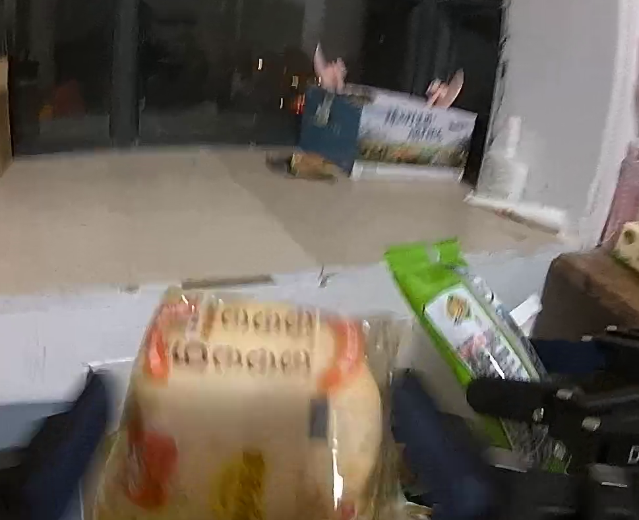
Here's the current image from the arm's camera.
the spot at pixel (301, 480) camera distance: 3.7 in
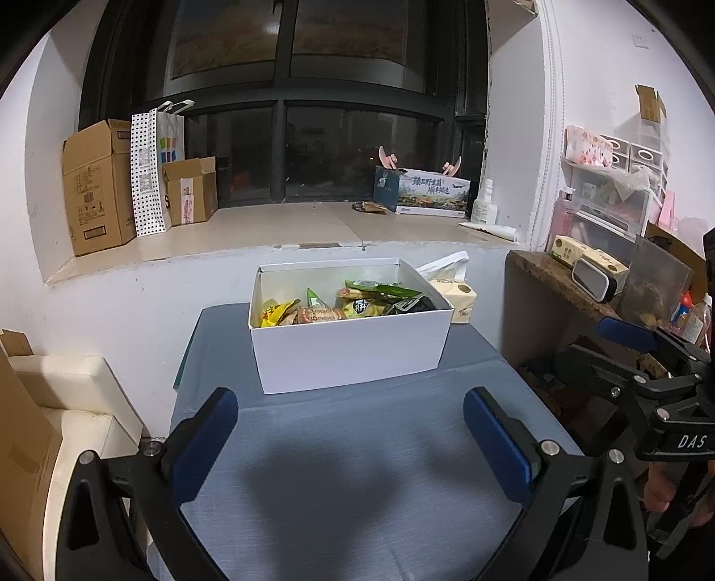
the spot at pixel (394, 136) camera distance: 38.8 in
